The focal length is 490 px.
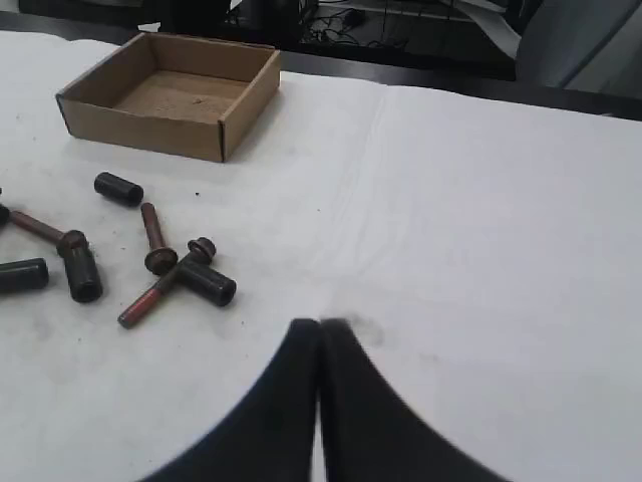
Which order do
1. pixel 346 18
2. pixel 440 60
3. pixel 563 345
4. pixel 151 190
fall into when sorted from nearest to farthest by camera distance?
pixel 563 345 < pixel 151 190 < pixel 440 60 < pixel 346 18

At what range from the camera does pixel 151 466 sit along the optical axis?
23.7 cm

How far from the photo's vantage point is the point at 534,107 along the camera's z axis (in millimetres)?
535

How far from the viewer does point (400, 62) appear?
2221 millimetres

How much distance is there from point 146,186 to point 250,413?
1.148 feet

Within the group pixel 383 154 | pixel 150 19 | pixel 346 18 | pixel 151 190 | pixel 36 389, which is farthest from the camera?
pixel 346 18

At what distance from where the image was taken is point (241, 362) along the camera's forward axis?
0.28 metres

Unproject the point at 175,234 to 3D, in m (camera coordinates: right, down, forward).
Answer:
(-0.107, 0.011, 0.358)

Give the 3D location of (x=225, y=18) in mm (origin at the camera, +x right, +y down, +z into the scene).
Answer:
(-327, -673, 1661)

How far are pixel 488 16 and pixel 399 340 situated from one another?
1.08 metres

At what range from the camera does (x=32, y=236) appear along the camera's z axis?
34.7 centimetres

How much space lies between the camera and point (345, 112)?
50.6 cm

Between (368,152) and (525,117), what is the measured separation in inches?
7.36

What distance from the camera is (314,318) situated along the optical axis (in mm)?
307

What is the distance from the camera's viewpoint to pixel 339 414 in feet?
0.26

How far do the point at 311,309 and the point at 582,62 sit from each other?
25.72 inches

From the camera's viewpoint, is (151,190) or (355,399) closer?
(355,399)

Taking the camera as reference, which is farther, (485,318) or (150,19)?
(150,19)

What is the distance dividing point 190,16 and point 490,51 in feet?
4.62

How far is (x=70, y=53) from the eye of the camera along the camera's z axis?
56.4 cm

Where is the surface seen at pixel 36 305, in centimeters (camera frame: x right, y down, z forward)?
(-17.5, 5.3, 30.3)

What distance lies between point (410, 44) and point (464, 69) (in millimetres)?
353
